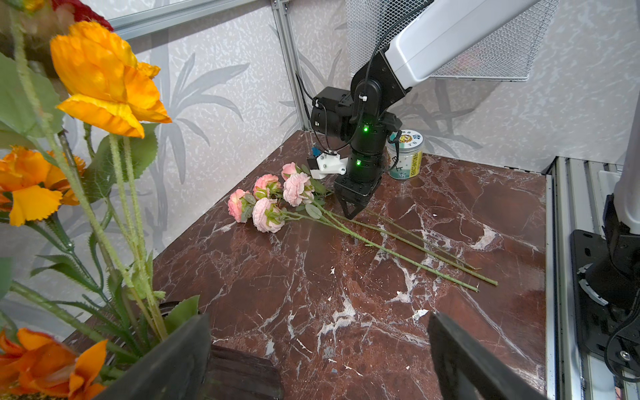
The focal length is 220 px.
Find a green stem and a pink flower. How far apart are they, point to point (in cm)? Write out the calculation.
Green stem: pixel (387, 220), depth ≈ 47.4 cm
Pink flower: pixel (267, 215), depth ≈ 49.7 cm
Difference across the image ≈ 25.9 cm
Depth difference = 49.7 − 47.4 = 2.3 cm
Distance = √(difference across the image² + depth difference²) = √(25.9² + 2.3²) = 26.0 cm
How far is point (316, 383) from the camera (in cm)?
31.9
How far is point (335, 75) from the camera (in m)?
0.706
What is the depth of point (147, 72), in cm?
17.7
